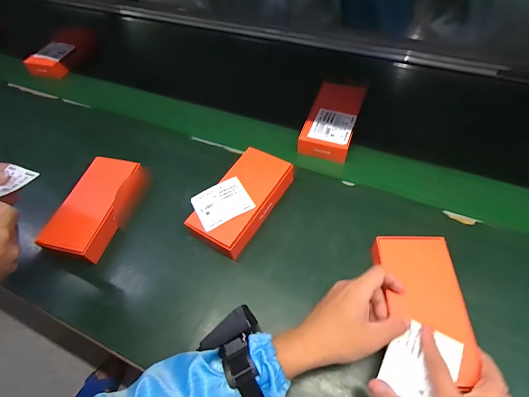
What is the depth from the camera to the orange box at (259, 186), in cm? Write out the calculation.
Opposite edges: (272, 155), (207, 244)
Actual span across the line of sight ≈ 18.1 cm
Apparent span = √((272 - 207)² + (244 - 155)²) = 110 px
Focal length ≈ 310 px
Distance = focal length × actual span / apparent span = 310 × 18.1 / 110 = 51.0 cm
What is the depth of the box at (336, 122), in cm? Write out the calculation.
Opposite edges: (342, 84), (320, 158)
Actual span across the line of sight ≈ 15.4 cm
Apparent span = √((342 - 320)² + (158 - 84)²) = 77 px
Distance = focal length × actual span / apparent span = 310 × 15.4 / 77 = 62.0 cm
